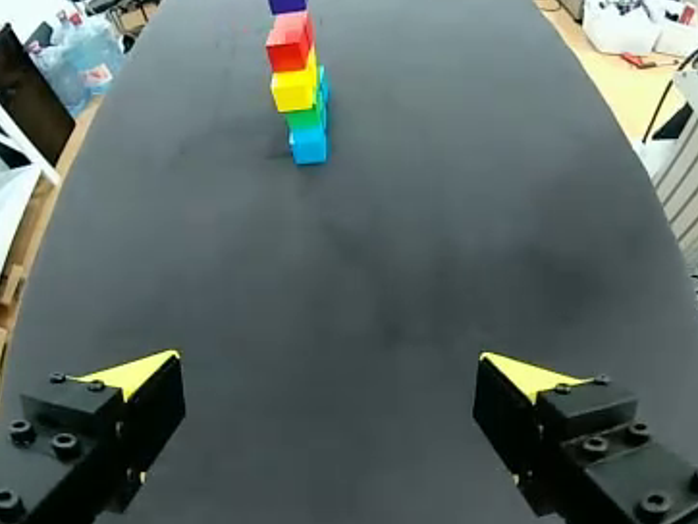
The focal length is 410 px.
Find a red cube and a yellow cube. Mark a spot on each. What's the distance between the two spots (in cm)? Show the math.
Red cube: pixel (290, 43), depth ≈ 32.3 cm
Yellow cube: pixel (294, 87), depth ≈ 34.0 cm
Gap in the image plane ≈ 3.6 cm
Depth gap = 34.0 - 32.3 = 1.7 cm
Total distance = √(gap in the image plane² + depth gap²) = √(3.6² + 1.7²) = 4.0 cm
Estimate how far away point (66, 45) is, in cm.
172.2
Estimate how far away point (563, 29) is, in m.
1.70
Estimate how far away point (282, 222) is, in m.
0.37
